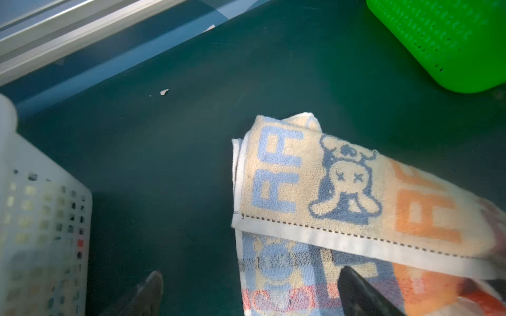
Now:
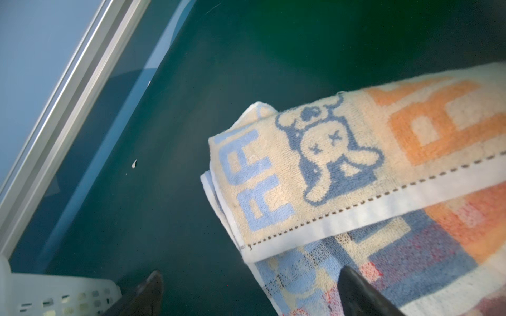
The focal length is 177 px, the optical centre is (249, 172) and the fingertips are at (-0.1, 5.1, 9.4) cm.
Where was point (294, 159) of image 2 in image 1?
[320, 173]
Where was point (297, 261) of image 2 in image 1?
[280, 254]
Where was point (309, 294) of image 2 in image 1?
[279, 283]
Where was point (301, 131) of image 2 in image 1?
[336, 158]
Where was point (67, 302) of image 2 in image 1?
[47, 187]
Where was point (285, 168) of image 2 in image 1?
[309, 175]
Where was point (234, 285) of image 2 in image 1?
[212, 252]
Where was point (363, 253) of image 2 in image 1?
[335, 275]
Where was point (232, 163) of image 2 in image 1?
[269, 143]
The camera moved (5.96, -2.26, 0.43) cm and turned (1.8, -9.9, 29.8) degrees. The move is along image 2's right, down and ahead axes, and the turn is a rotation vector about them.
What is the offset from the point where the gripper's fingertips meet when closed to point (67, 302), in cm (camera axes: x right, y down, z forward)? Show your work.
Match in image 1: (47, 187)
Lens distortion: small
With the camera's turn undone = (47, 187) rotated by (-1.8, 9.9, -29.8) degrees = (133, 268)
Shift in x = 133 - 67 = 66 px
Pixels from centre = 133 - 249 = -116 px
Depth = (focal length · move right - pixels from centre · move ahead) / shift = (177 · 5.96 - (-116) · 0.43) / 66 = (1054.92 - (-49.88)) / 66 = 1104.8 / 66 = 16.7 cm
Right of the camera ≈ -17.4 cm
Down from the camera ≈ 11.5 cm
Offset = (right, down, depth) - fingertips = (-17.4, 11.5, 16.7) - (-0.1, 5.1, 9.4) = (-17.3, 6.4, 7.3) cm
If I closed now, would that point be between the fingertips? no
